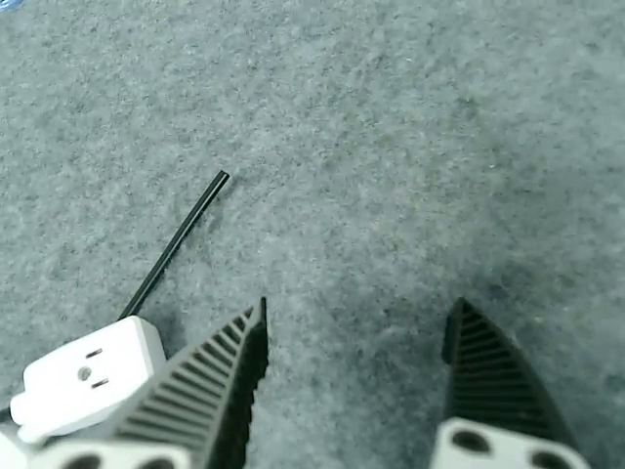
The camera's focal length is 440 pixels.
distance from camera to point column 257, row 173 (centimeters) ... 21.1
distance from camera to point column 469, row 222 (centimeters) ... 17.5
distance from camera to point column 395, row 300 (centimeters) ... 17.0
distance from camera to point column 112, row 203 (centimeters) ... 22.6
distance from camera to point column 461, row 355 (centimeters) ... 10.0
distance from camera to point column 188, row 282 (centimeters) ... 19.7
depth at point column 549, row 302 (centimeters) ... 15.6
